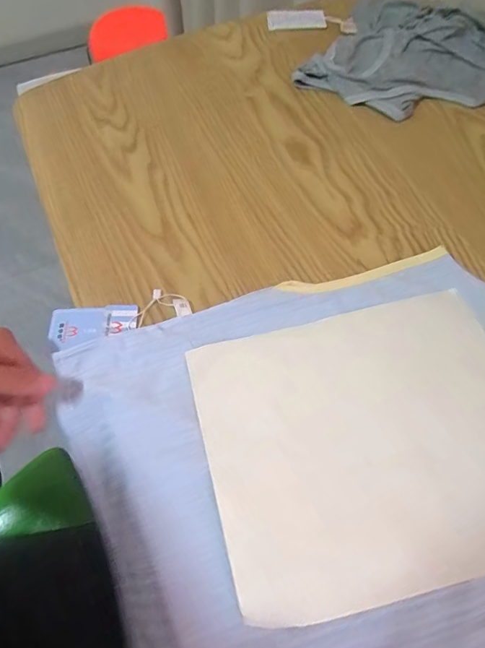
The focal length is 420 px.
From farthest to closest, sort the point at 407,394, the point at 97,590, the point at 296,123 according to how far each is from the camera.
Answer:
the point at 296,123
the point at 97,590
the point at 407,394

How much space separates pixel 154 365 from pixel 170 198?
18.7 cm

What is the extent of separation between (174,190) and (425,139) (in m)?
0.294

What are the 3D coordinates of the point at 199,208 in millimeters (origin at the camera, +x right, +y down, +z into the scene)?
(-46, -122, 431)

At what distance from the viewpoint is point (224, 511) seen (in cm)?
30.2

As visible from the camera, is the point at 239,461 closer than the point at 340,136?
Yes

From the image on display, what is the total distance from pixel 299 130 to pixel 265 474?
1.244 feet

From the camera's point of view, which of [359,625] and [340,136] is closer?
[359,625]

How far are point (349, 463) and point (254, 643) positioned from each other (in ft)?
0.435

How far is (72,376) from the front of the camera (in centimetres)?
34.7

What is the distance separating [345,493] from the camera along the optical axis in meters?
0.319

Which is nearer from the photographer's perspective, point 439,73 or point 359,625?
point 359,625

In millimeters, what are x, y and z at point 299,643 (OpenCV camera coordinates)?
(35, 201, 278)

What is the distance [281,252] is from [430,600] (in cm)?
28.8

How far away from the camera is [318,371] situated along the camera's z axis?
0.355 m

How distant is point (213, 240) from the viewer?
1.350 ft

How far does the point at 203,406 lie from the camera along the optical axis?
33.4 cm

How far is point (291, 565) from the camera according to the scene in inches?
11.52

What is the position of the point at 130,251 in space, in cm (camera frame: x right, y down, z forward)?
(-11.0, -7.1, 39.7)

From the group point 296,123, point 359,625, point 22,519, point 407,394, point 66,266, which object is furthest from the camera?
point 22,519

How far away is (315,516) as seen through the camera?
1.014ft

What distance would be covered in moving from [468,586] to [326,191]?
0.352 meters

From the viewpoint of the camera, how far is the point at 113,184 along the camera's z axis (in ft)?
1.440
